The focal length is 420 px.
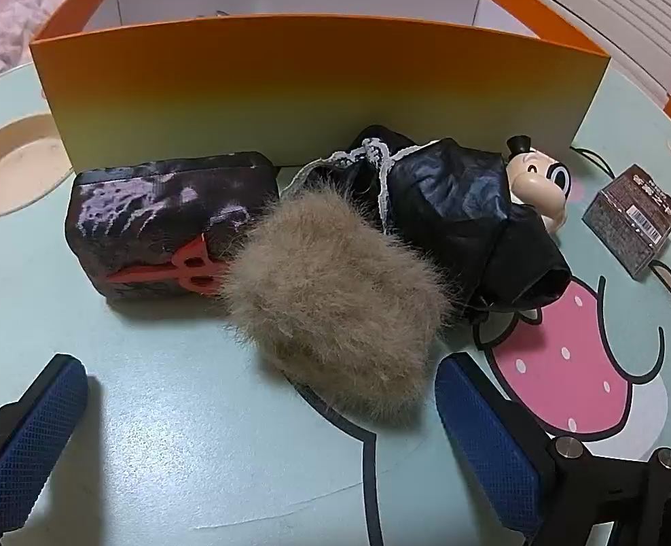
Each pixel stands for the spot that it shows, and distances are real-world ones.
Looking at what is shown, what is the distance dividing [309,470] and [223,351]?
0.139ft

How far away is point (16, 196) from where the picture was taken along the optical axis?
0.462 ft

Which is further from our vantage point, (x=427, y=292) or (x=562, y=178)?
(x=562, y=178)

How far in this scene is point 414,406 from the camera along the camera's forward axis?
0.116 m

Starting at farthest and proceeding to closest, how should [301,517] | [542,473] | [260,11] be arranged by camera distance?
[260,11] > [301,517] > [542,473]

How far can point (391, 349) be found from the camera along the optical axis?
9.0cm

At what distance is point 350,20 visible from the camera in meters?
0.114

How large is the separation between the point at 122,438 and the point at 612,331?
0.175 m

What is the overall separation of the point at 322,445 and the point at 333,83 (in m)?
0.114

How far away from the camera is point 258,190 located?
0.336 feet

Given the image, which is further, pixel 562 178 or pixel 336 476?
pixel 562 178

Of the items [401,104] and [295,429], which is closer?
[295,429]

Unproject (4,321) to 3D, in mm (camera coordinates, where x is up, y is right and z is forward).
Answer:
(-19, -109, 107)

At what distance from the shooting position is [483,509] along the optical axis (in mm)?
99

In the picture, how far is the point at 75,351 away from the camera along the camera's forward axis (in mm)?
108

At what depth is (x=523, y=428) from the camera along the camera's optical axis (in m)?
0.077

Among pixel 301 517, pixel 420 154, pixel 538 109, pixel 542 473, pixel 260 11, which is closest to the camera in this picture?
pixel 542 473

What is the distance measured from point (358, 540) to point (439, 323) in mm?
59

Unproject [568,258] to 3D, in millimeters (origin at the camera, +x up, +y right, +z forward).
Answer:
(4, 100, 160)

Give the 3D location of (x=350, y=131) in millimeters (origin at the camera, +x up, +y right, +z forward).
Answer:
(53, 7, 153)

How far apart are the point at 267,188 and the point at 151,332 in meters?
0.057

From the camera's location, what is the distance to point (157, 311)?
0.396 feet

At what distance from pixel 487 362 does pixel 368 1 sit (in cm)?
21.6
